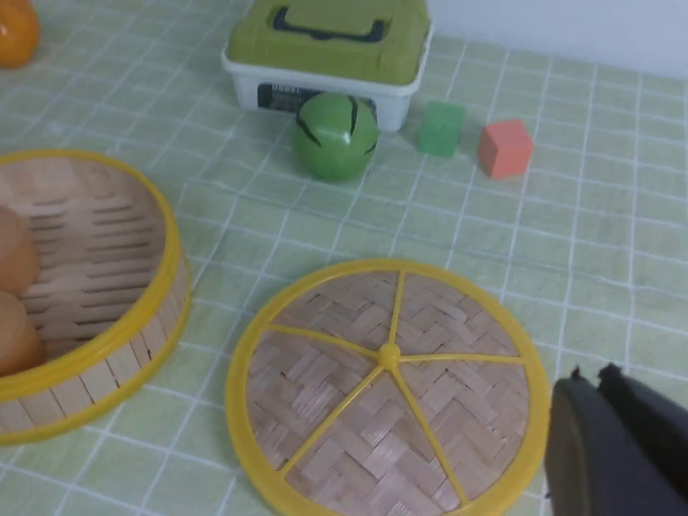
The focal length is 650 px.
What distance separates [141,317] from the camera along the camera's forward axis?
0.39 meters

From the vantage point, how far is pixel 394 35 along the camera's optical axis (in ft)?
1.86

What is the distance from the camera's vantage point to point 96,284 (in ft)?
1.46

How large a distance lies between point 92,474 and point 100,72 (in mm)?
431

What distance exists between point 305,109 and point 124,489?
311 millimetres

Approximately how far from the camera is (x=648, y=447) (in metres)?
0.10

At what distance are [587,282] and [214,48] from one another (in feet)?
1.45

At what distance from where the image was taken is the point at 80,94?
63.7cm

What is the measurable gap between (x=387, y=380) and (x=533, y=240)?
0.20m

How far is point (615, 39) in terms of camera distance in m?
0.66

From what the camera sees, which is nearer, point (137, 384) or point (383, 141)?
point (137, 384)

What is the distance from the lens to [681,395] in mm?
435

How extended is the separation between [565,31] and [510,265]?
307 mm

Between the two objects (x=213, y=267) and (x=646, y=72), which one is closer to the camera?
(x=213, y=267)

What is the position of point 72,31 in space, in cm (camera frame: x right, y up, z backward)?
(-29.7, 24.8, -70.9)

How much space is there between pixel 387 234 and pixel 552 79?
0.903 feet

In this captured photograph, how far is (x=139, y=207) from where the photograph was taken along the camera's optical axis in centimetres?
48.3

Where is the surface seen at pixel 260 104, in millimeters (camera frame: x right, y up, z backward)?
(-78, 144, -607)

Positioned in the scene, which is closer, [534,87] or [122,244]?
[122,244]

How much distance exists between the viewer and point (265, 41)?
1.836ft

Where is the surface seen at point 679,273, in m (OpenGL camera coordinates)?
(0.254, -0.012, -0.501)
